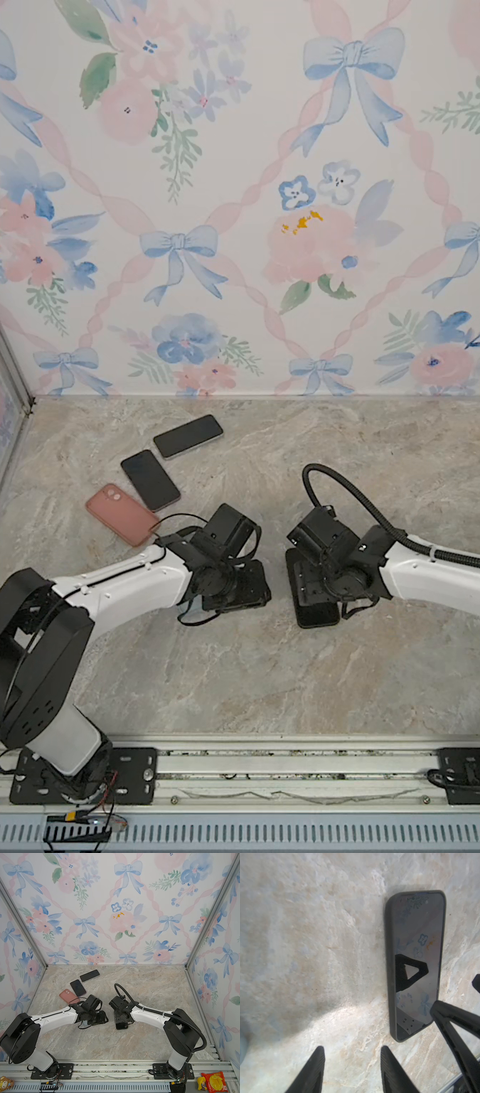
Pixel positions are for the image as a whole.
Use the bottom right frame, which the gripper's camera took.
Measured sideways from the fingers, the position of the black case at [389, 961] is 0.04 m right.
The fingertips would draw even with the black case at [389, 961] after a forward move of 0.06 m.
